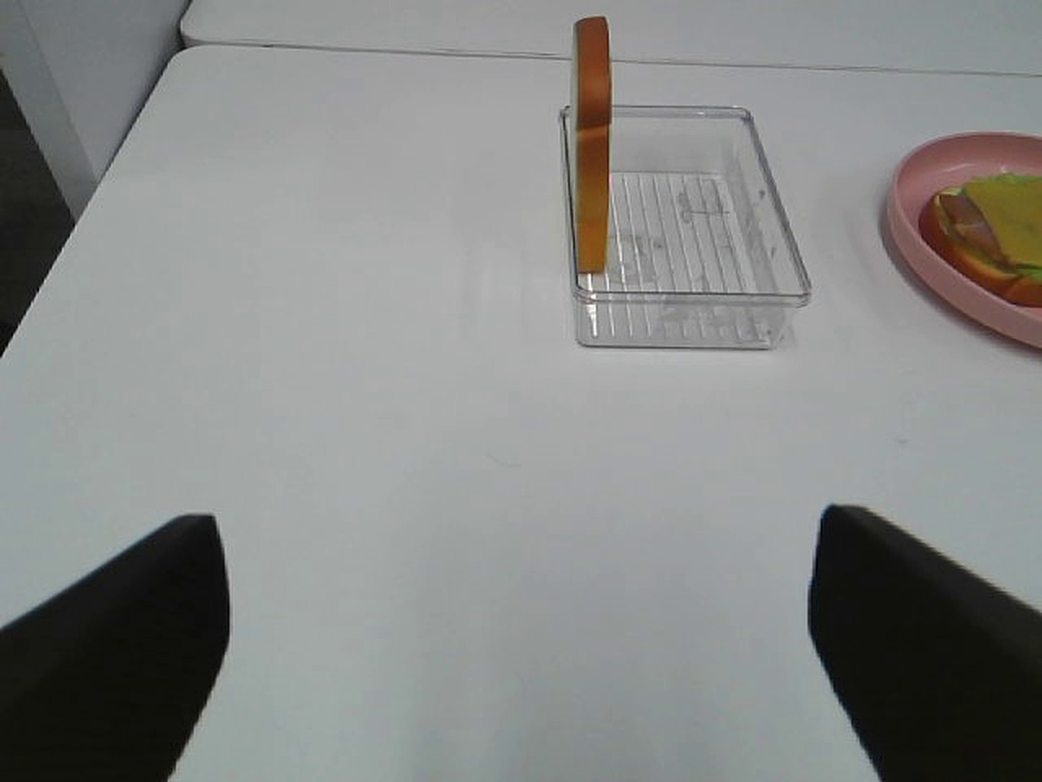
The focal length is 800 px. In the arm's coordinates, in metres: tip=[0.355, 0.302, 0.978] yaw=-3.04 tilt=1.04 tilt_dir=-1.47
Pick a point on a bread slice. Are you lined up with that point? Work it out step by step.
Bread slice: pixel (591, 61)
Going straight down, the gripper lands: below the image
Error right in the image ≈ 0.045 m
Error up in the image ≈ 0.360 m
Image right, in the arm's axes = (cos(yaw), sin(yaw)) = (cos(-3.04), sin(-3.04)) = (-0.995, -0.101)
Image up, in the arm's axes = (-sin(yaw), cos(yaw)) = (0.101, -0.995)
Move = error right × image right + error up × image up = 0.045 × (-0.995, -0.101) + 0.360 × (0.101, -0.995) = (-0.008, -0.363) m
Goal = tip + move = (0.355, 0.302) + (-0.008, -0.363) = (0.347, -0.061) m
Length of the move = √((-0.008)² + (-0.363)²) = 0.363 m
Lined up (within 0.02 m)? 0.363 ≥ 0.02, so no
